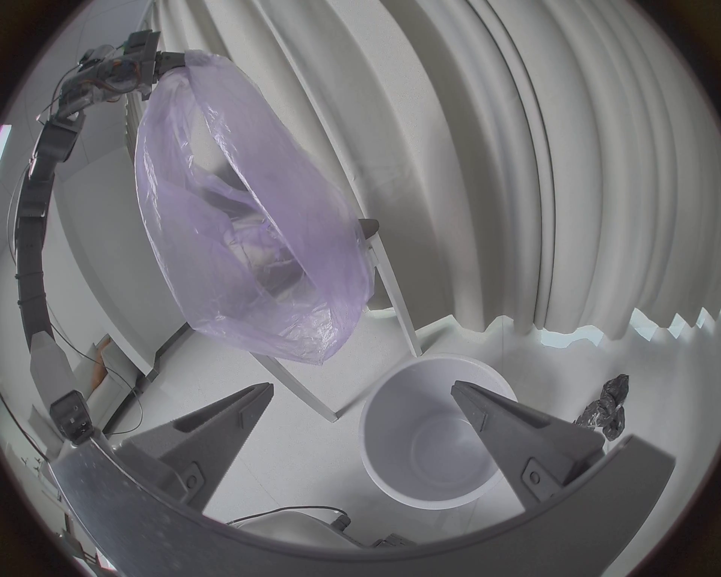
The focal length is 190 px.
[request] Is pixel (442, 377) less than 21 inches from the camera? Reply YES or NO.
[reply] YES
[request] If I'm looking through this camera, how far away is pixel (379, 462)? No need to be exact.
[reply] 23 centimeters
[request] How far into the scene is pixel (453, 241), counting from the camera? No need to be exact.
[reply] 44 centimeters
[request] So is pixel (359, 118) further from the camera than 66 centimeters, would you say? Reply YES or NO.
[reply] NO
